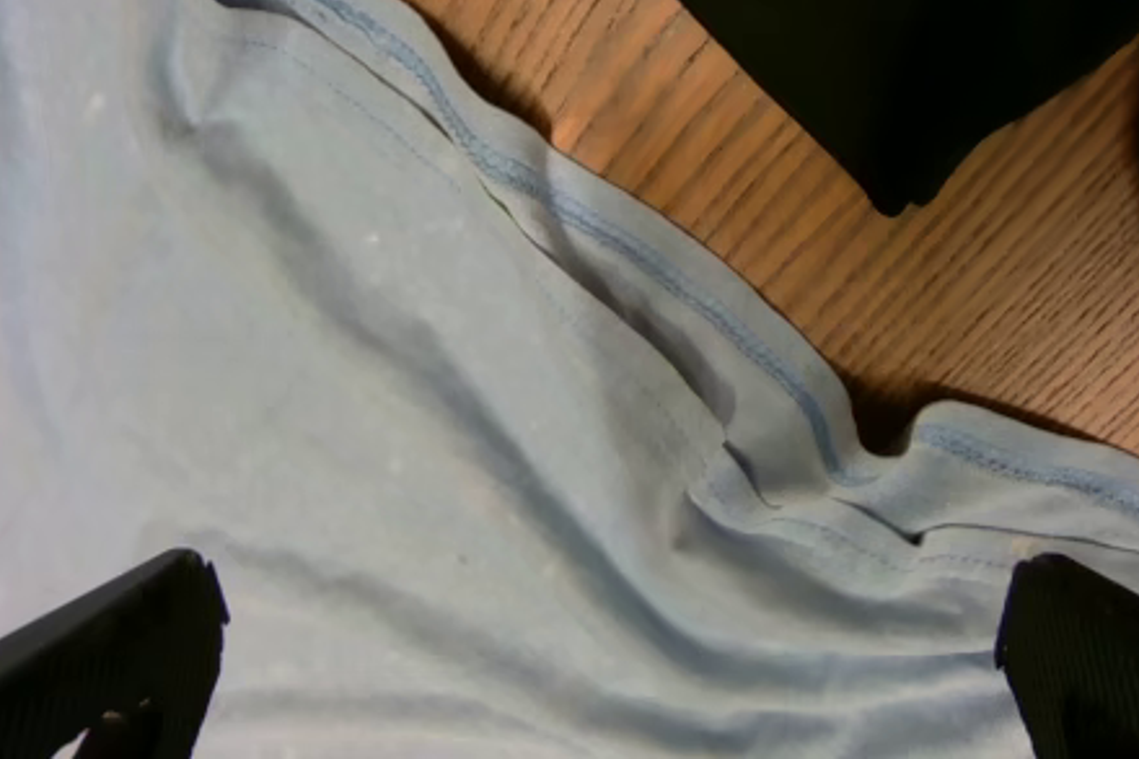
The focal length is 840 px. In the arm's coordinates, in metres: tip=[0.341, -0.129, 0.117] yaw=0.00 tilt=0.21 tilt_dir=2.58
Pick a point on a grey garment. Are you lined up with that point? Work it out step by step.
Grey garment: pixel (231, 306)
Where the gripper would land: (700, 276)
Error right in the image ≈ -0.133 m
Error up in the image ≈ -0.018 m
Image right, in the arm's axes = (cos(yaw), sin(yaw)) = (cos(0.00), sin(0.00)) = (1.000, 0.000)
Image up, in the arm's axes = (-sin(yaw), cos(yaw)) = (0.000, 1.000)
Move = error right × image right + error up × image up = -0.133 × (1.000, 0.000) + (-0.018) × (0.000, 1.000) = (-0.133, -0.018) m
Goal = tip + move = (0.341, -0.129) + (-0.133, -0.018) = (0.208, -0.147) m
Length of the move = √((-0.133)² + (-0.018)²) = 0.134 m
Lined up (within 0.02 m)? 0.134 ≥ 0.02, so no
